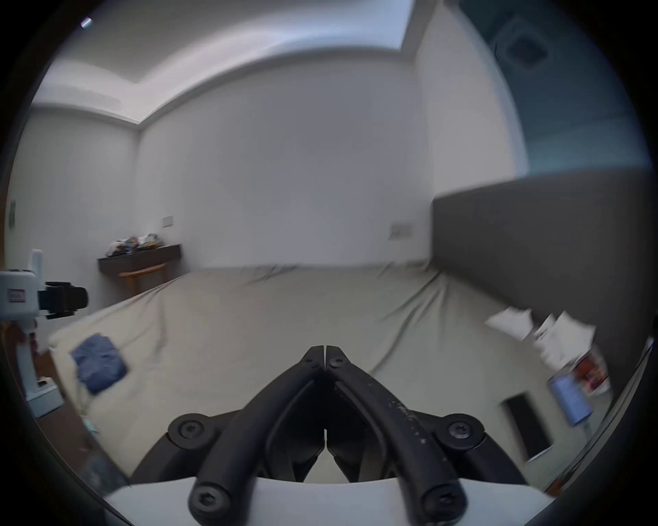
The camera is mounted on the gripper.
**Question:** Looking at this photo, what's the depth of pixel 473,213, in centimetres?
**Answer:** 79.1 centimetres

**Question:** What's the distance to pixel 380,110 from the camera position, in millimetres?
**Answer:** 1209 millimetres

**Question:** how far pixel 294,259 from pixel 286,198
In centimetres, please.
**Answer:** 48.3 centimetres

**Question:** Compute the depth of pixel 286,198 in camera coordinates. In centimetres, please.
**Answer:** 141.6 centimetres

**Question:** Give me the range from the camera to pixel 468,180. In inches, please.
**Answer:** 34.1 inches

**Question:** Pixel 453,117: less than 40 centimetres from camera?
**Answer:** No

